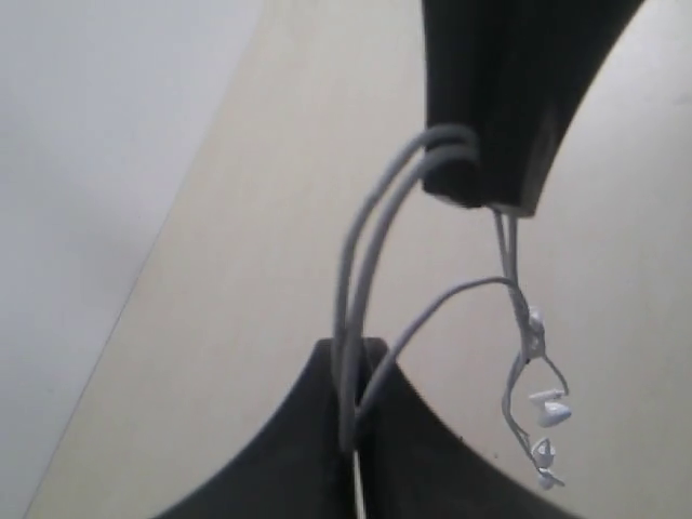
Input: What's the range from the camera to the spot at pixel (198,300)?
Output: Roughly 68.1 centimetres.
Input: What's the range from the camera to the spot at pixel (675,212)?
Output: Roughly 49.2 centimetres.
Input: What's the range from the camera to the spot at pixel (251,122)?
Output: Roughly 83.4 centimetres.
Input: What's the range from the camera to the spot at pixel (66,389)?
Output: Roughly 66.1 centimetres.
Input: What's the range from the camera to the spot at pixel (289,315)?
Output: Roughly 60.9 centimetres.
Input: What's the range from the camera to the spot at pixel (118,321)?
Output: Roughly 72.0 centimetres.
